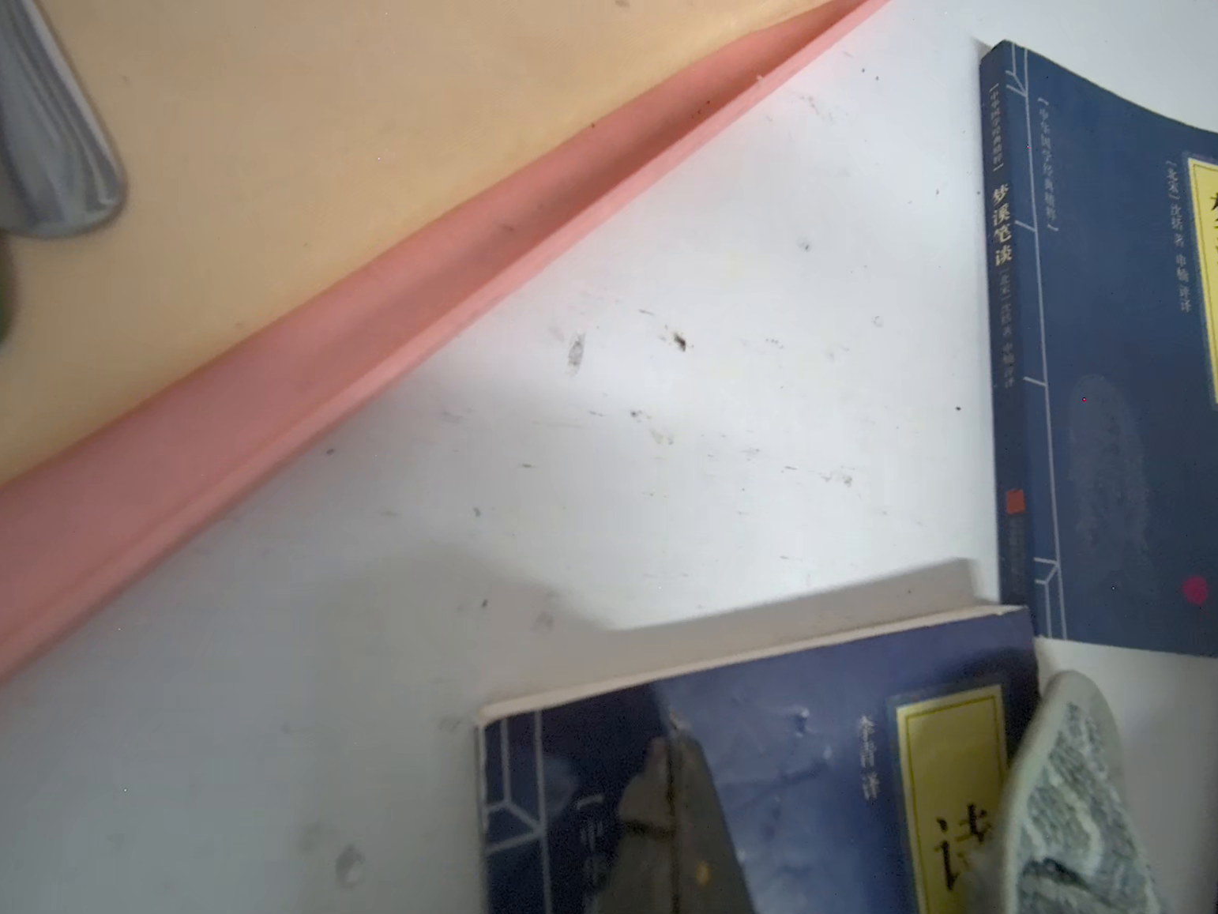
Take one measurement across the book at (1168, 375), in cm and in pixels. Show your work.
Real size ~ 17.9 cm
Opposite edges: (1157, 113), (1180, 652)
Apparent size = sqrt((1180 - 1157)**2 + (652 - 113)**2) = 539 px
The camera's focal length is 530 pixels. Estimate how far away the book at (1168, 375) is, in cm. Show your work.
Depth = focal length * real size / apparent size = 530 * 17.9 / 539 = 17.6 cm
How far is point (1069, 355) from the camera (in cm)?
16.5
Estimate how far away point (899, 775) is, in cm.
10.4
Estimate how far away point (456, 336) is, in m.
0.103
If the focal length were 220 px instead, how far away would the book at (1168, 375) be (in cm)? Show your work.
Depth = focal length * real size / apparent size = 220 * 17.9 / 539 = 7.3 cm
